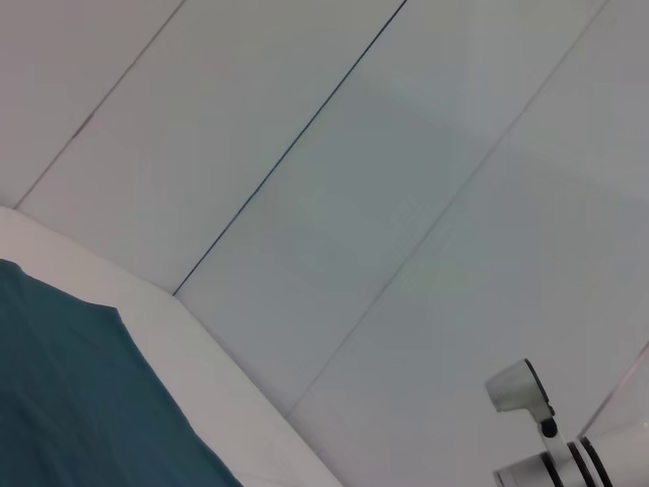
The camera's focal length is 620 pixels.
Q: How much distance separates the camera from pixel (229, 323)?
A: 1169 millimetres
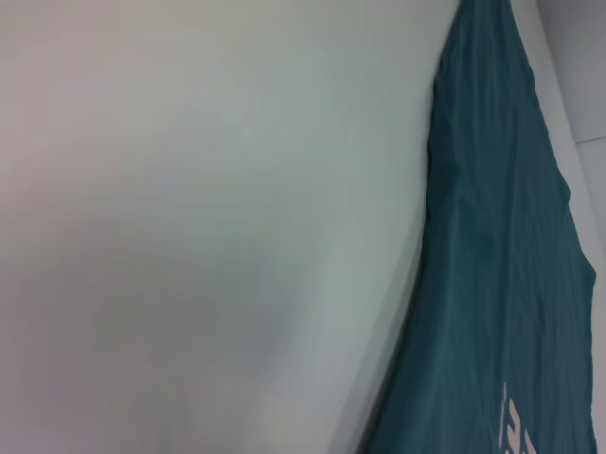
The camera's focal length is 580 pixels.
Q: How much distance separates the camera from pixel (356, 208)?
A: 257 millimetres
